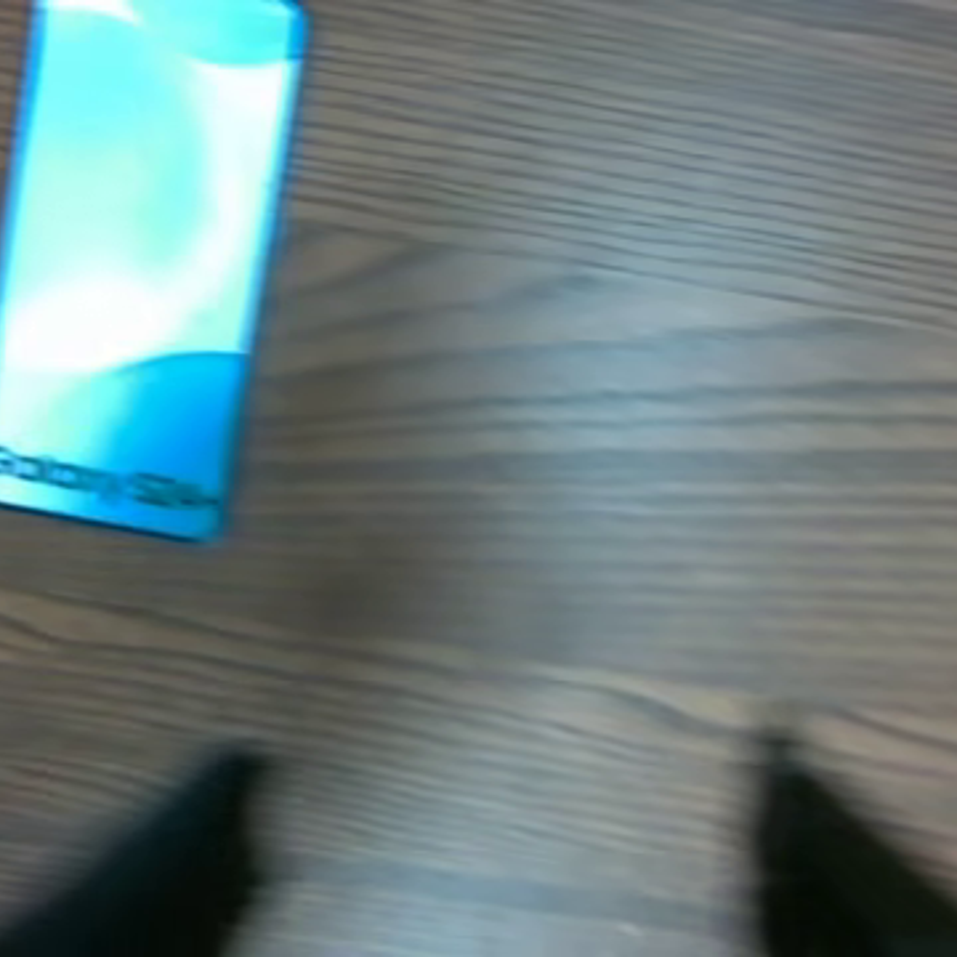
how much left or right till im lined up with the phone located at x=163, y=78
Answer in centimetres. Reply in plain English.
For the fingers to line up with the phone, the hand should shift 8.7 cm to the left.
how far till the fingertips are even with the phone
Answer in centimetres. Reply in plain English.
The forward distance from the fingertips along the approach axis to the phone is 19.3 cm.
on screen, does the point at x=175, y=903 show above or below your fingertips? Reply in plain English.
In the shot, the point at x=175, y=903 is below the fingertips.
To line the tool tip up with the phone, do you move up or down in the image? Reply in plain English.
In my own camera frame, to point at the phone I have to go up.
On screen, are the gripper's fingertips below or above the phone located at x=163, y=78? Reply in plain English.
In the image, the gripper's fingertips are below the phone located at x=163, y=78.
